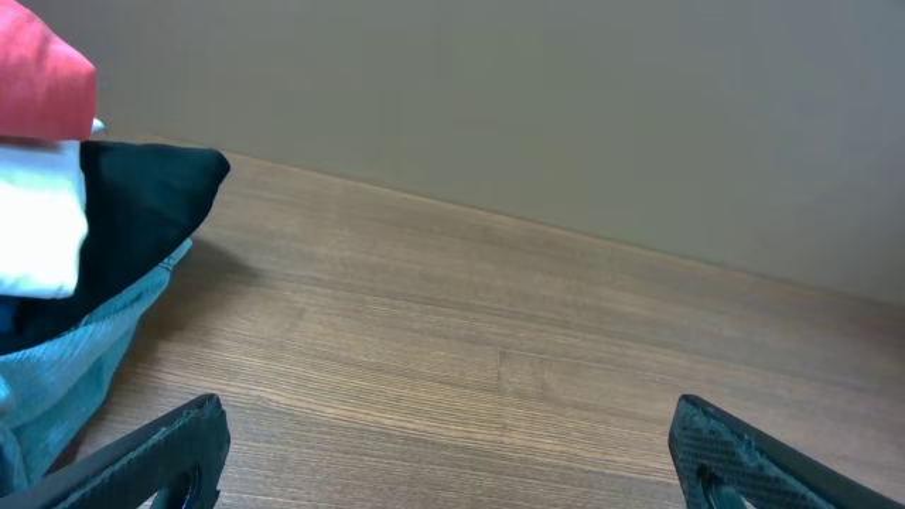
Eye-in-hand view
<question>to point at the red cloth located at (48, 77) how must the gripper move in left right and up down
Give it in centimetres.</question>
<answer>22.2 cm left, 5.1 cm up</answer>
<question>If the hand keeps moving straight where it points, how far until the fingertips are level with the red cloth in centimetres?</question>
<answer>Roughly 19.6 cm</answer>
